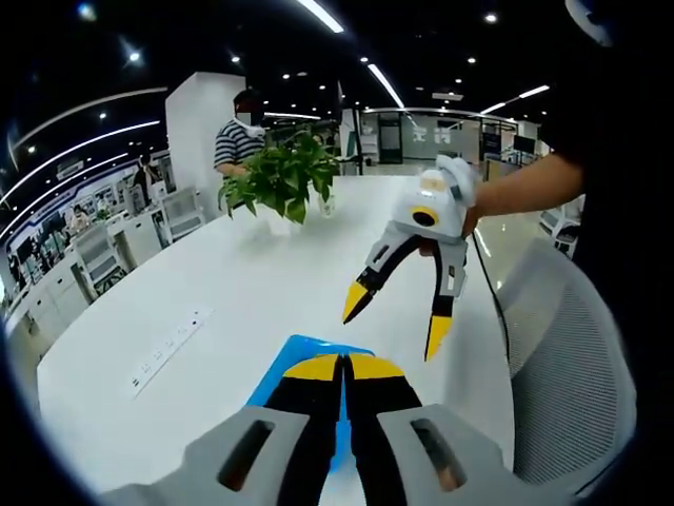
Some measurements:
Q1. Camera-to-point [282, 171] range?
(1) 33.8 cm
(2) 58.3 cm
(3) 19.6 cm
A1. 2

Q2. Range to point [372, 374]?
(1) 8.4 cm
(2) 16.0 cm
A2. 1

Q3. Could you estimate how far point [318, 298] is from the camera?
(1) 30.2 cm
(2) 66.4 cm
(3) 20.3 cm
(4) 44.8 cm
A3. 4

Q4. Which one's further back, point [401, 144] or point [387, 76]?
(1) point [401, 144]
(2) point [387, 76]
A4. 1

Q5. As seen in the photo, which lies farther from the camera: point [492, 254] or point [270, 349]?
(1) point [270, 349]
(2) point [492, 254]
A5. 2

Q6. Estimate the true distance between point [318, 298] and point [372, 374].
(1) 61.4 cm
(2) 37.1 cm
(3) 13.5 cm
(4) 22.4 cm
A6. 2

Q7. For the log: distance between point [401, 144] and point [282, 171]?
(1) 1152.4 cm
(2) 2163.6 cm
(3) 613.8 cm
(4) 327.0 cm
A7. 3

